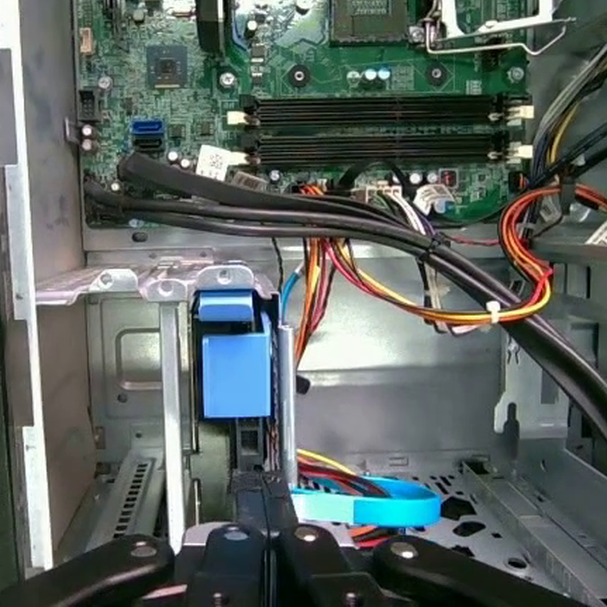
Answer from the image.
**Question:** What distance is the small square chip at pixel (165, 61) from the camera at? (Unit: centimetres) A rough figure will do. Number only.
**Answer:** 30

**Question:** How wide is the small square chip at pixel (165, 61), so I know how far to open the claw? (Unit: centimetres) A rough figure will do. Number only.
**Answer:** 2

